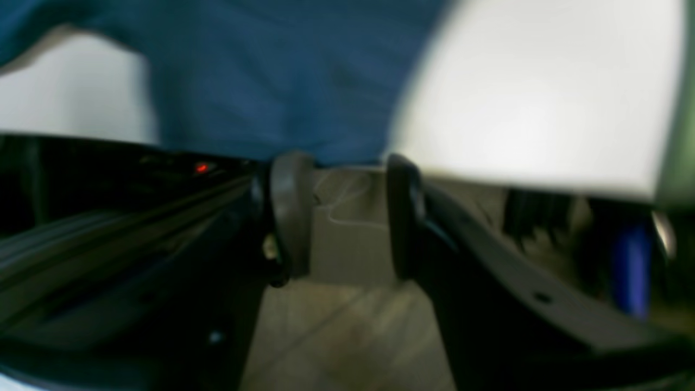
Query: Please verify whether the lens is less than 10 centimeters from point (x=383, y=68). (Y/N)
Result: N
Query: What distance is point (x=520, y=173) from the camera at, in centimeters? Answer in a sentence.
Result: Measured from the camera, point (x=520, y=173) is 17.4 centimeters away.
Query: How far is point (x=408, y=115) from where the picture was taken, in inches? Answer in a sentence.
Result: Point (x=408, y=115) lies at roughly 6.3 inches from the camera.
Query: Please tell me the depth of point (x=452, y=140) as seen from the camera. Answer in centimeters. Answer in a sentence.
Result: The estimated depth of point (x=452, y=140) from the camera is 17.2 centimeters.
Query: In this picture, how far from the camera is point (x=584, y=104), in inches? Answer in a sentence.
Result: Along the camera's viewing axis, point (x=584, y=104) is 6.4 inches out.
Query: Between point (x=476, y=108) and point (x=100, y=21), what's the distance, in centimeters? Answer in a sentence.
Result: Point (x=100, y=21) lies at a distance from point (x=476, y=108) of about 22.0 centimeters.
